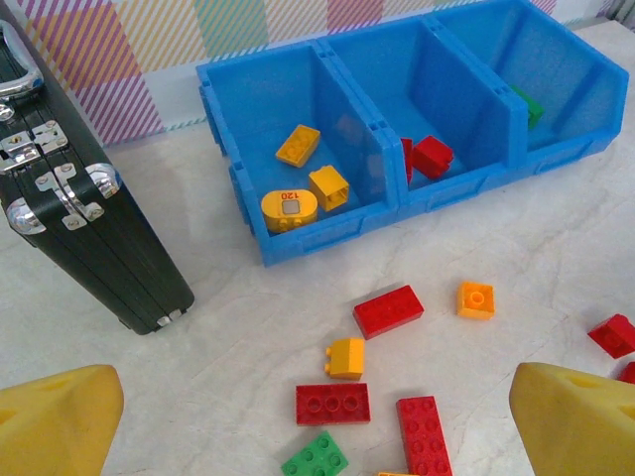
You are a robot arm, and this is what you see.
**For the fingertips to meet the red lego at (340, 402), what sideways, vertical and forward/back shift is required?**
Go 0.025 m right, 0.206 m down and 0.176 m forward.

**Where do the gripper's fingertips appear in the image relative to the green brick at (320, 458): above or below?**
The gripper's fingertips appear above the green brick at (320, 458) in the image.

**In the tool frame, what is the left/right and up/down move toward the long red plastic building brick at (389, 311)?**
In gripper coordinates, pointing the fingers straight at the long red plastic building brick at (389, 311) calls for a shift of 0.077 m right and 0.162 m down.

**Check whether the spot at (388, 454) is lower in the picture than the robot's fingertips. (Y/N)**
Y.

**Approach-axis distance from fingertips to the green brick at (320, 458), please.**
Roughly 0.139 m ahead of the tips.

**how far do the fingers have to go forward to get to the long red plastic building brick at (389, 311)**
Around 0.247 m forward.

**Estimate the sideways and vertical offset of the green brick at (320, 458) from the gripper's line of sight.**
Shift 0.007 m right and 0.229 m down.

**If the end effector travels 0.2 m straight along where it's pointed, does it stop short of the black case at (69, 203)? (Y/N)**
N.

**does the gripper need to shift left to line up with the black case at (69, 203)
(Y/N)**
Y.

